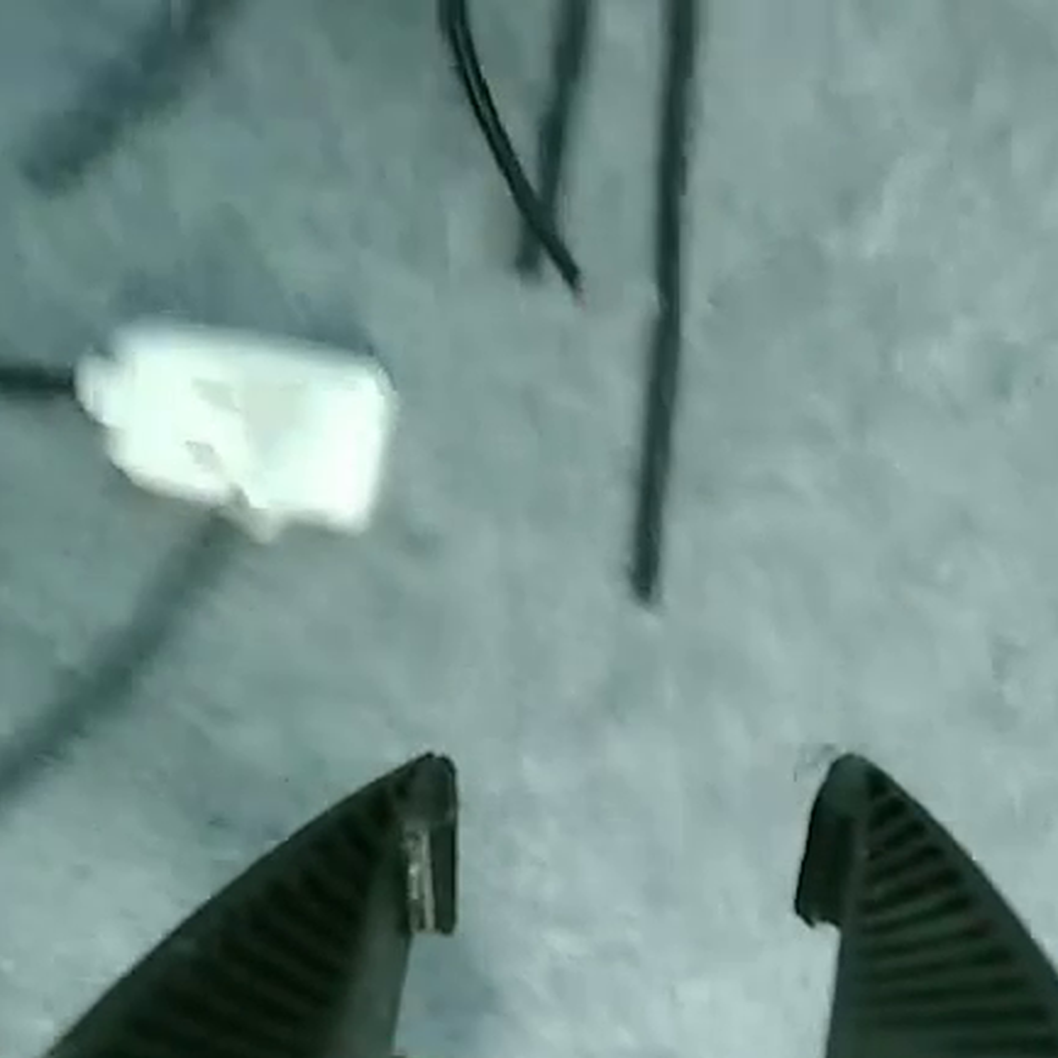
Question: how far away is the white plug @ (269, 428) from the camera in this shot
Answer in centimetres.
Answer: ~21.0 cm

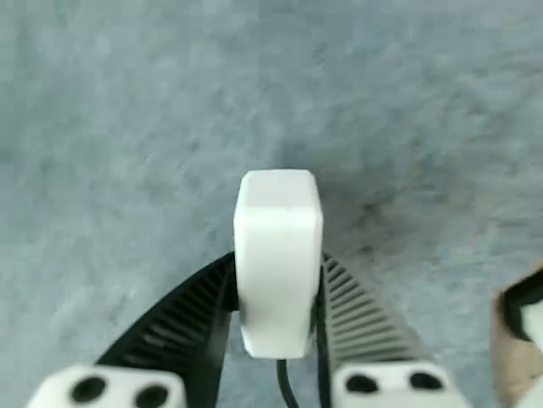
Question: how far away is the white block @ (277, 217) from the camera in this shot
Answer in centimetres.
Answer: ~9.2 cm

